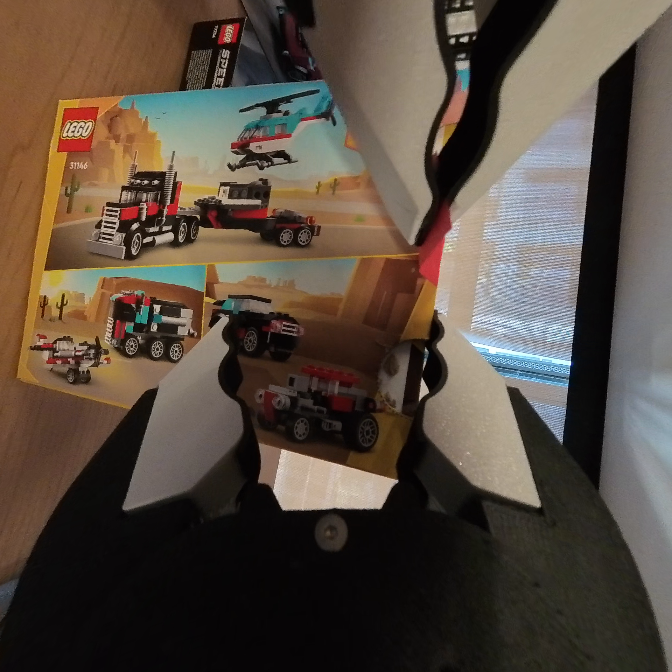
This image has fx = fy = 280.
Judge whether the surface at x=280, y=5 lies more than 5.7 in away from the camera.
yep
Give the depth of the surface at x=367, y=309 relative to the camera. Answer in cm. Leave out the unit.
13.4
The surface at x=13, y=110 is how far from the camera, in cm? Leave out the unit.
17.2
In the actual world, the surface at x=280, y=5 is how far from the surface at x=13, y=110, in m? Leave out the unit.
0.316
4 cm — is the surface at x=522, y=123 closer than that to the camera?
nope
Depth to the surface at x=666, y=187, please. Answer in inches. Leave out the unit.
17.5
